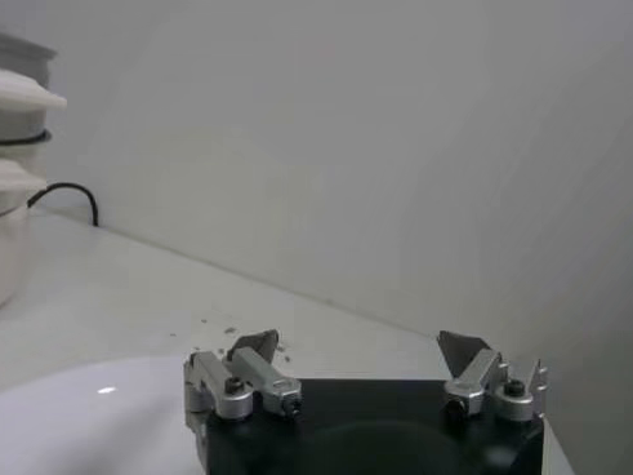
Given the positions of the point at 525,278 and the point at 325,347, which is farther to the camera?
the point at 525,278

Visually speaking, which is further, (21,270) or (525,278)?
(525,278)

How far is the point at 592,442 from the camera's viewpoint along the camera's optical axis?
0.523 m

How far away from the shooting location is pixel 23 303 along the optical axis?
0.387 m

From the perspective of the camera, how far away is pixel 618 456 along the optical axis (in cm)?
52.0

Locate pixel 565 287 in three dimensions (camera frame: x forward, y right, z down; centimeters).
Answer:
(49.0, 29.6, 5.9)

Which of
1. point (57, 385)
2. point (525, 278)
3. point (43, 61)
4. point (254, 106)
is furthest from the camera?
point (254, 106)

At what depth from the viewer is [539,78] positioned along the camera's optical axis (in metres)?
0.453

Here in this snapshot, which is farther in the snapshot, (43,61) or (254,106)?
(254,106)

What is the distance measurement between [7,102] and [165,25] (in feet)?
1.197

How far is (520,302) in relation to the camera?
506 mm

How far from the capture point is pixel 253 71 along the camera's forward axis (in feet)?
1.792

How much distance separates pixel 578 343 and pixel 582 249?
0.119 meters

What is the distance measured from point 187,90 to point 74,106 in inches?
6.95

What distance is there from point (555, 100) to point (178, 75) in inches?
18.27

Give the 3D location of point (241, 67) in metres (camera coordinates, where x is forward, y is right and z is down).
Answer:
(0.551, -0.094, -0.215)

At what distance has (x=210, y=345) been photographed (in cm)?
39.8

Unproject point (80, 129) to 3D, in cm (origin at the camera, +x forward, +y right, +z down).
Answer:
(61.8, -33.1, -15.1)

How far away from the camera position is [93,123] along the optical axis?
61.1 cm

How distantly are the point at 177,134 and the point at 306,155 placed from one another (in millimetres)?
181

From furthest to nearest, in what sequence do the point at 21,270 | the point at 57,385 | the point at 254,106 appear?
the point at 254,106 > the point at 21,270 > the point at 57,385

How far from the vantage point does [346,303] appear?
0.560 m

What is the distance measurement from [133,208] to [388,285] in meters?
0.371
